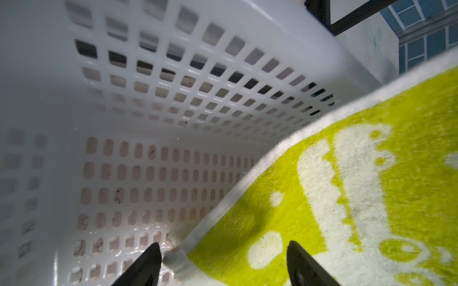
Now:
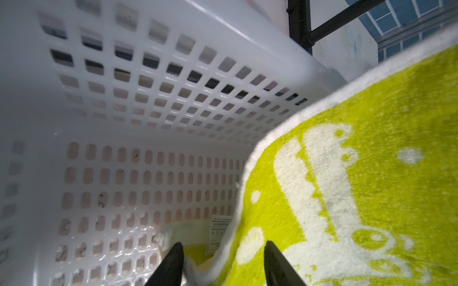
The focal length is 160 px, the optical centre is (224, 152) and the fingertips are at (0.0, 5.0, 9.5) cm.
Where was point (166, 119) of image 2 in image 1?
[183, 115]
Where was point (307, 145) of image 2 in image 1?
[336, 146]
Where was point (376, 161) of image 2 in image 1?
[417, 166]
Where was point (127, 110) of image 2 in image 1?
[145, 105]
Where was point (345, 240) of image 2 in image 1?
[371, 250]
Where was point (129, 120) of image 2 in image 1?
[147, 116]
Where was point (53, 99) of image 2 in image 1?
[75, 94]
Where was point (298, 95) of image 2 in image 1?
[325, 91]
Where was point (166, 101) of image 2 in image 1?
[186, 96]
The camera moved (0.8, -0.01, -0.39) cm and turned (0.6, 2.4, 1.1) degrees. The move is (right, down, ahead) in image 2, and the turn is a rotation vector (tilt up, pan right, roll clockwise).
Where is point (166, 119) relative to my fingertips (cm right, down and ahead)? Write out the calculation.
Match in image 1: (183, 115)
Lens distortion: small
Without the rotation = (183, 115) rotated by (-0.6, -2.4, -1.1) degrees = (175, 117)
Shift in x = 175 - 166 = 9 px, too small to triangulate
Depth ≈ 11.2 cm
Right of the camera = (x - centre x) · depth / focal length = (166 - 224) · 11.2 / 160 = -4.1 cm
Down from the camera = (y - centre y) · depth / focal length = (119 - 152) · 11.2 / 160 = -2.3 cm
From the fingertips = (right, down, depth) - fingertips = (-4.1, -2.3, 11.2) - (0.0, 5.0, 9.5) = (-4.1, -7.3, 1.7) cm
Between the fingers? no
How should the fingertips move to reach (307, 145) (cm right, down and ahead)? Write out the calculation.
Match in image 1: (336, 146)
Lens distortion: small
Without the rotation = (336, 146) rotated by (-0.6, -2.4, -1.1) degrees = (326, 146)
Shift in x = 326 - 307 = 19 px
Pixels from centre = 326 - 224 = 102 px
Depth = (focal length · move right - pixels from centre · move ahead) / shift = (160 · 0.8 - 102 · (-0.39)) / 19 = (128 - (-39.78)) / 19 = 167.78 / 19 = 8.8 cm
Right of the camera = (x - centre x) · depth / focal length = (307 - 224) · 8.8 / 160 = 4.6 cm
Down from the camera = (y - centre y) · depth / focal length = (145 - 152) · 8.8 / 160 = -0.4 cm
From the fingertips = (right, down, depth) - fingertips = (4.6, -0.4, 8.8) - (0.0, 5.0, 9.5) = (4.6, -5.4, -0.7) cm
Between the fingers? no
